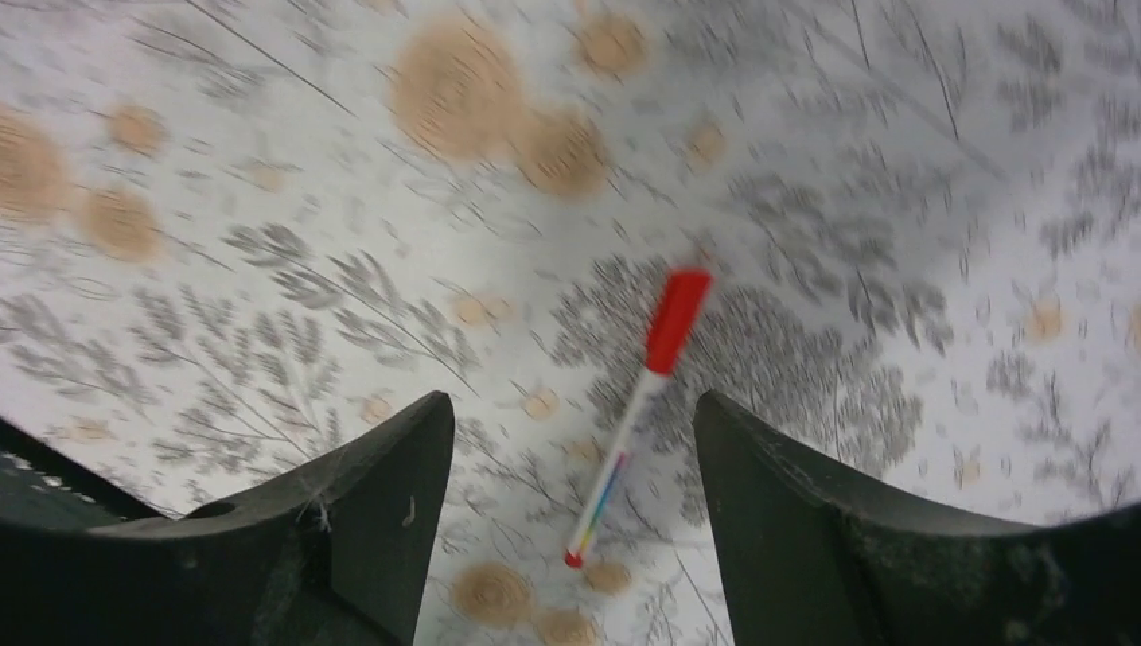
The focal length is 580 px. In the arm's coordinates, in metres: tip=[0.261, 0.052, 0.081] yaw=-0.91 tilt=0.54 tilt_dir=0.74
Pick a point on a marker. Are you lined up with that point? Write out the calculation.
Marker: at (686, 285)
Where the gripper would land: (584, 308)
Offset right in the image: about 0.037 m
Offset up in the image: about 0.012 m
Image right, in the arm's axes = (cos(yaw), sin(yaw)) = (cos(-0.91), sin(-0.91)) = (0.614, -0.790)
Image up, in the arm's axes = (-sin(yaw), cos(yaw)) = (0.790, 0.614)
Move = offset right * image right + offset up * image up = 0.037 * (0.614, -0.790) + 0.012 * (0.790, 0.614) = (0.032, -0.022) m
Goal = tip + move = (0.261, 0.052) + (0.032, -0.022) = (0.293, 0.030) m
Length of the move = sqrt(0.032^2 + (-0.022)^2) = 0.039 m
Lined up (within 0.02 m)? 0.039 >= 0.02, so no
